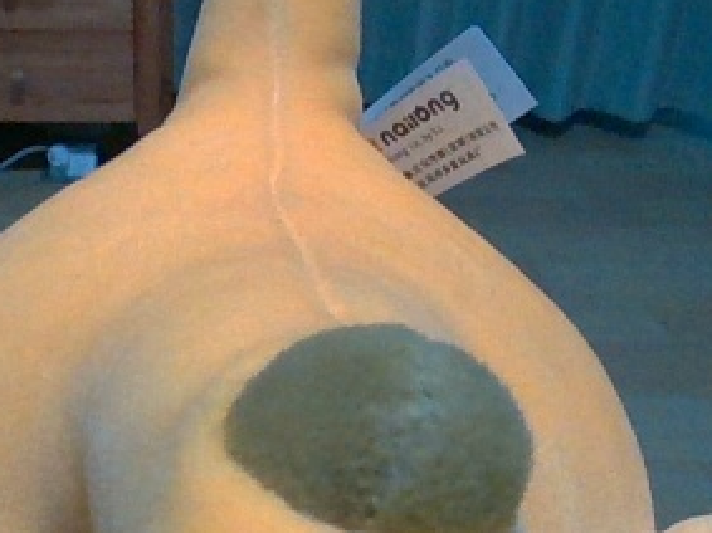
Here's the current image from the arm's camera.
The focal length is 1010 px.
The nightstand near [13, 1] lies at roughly 1466 millimeters from the camera.
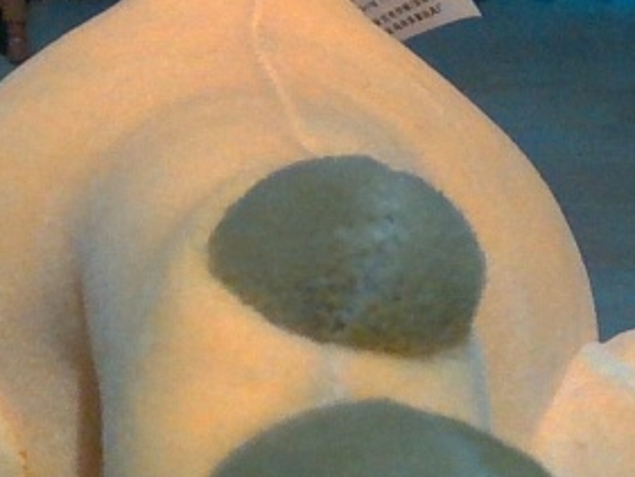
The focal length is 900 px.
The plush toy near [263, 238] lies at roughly 70 millimeters from the camera.
